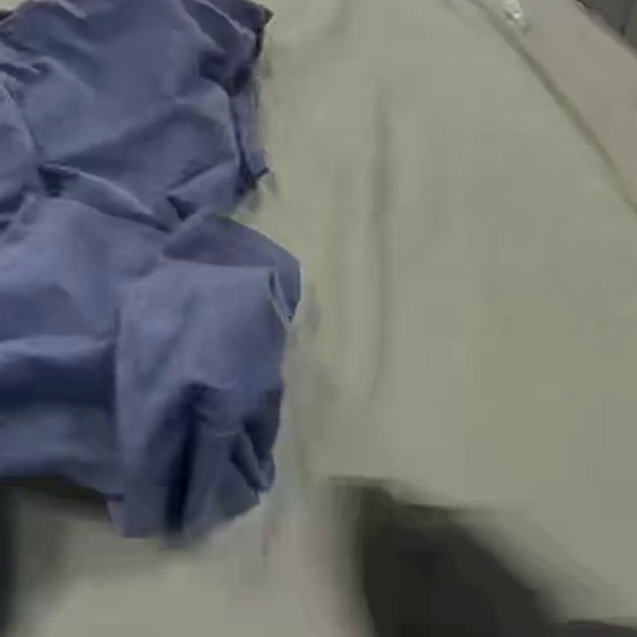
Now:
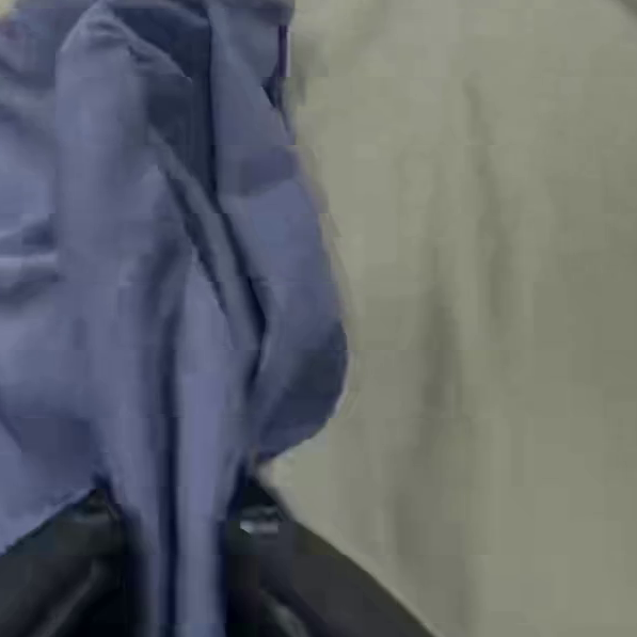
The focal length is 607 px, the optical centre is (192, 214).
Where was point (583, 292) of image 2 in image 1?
[437, 213]
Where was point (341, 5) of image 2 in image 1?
[307, 33]
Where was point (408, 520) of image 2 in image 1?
[313, 295]
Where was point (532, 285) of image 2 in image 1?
[404, 203]
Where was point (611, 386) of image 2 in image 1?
[447, 261]
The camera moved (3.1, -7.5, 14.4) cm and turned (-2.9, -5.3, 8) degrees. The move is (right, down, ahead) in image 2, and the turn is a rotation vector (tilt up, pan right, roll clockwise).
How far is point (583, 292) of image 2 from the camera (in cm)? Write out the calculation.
In image 1: (437, 213)
Lens distortion: too large to triangulate
Estimated depth ≈ 21.4 cm
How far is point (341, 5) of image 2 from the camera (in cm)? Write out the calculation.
In image 1: (307, 33)
Lens distortion: too large to triangulate
Estimated depth ≈ 40.1 cm
